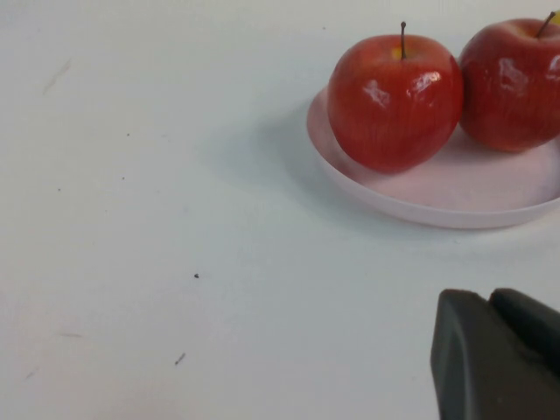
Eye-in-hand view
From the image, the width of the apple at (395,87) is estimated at 80 mm.
